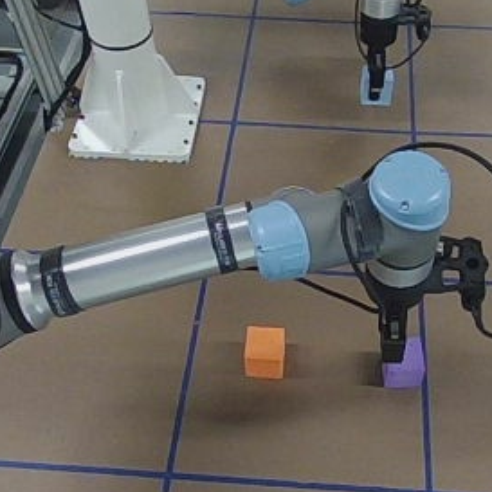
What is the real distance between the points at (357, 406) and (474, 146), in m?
0.675
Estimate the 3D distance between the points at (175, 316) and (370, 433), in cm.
39.9
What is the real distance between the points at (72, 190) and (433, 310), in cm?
76.0
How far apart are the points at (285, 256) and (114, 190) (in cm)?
83.2
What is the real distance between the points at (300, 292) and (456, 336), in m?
0.288
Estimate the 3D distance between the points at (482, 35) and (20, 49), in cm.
107.9
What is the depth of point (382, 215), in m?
0.623
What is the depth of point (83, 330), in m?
1.163
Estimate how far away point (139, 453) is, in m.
1.037
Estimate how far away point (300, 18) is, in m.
1.701
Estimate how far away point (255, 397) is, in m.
1.093
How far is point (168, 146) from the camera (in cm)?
140.7
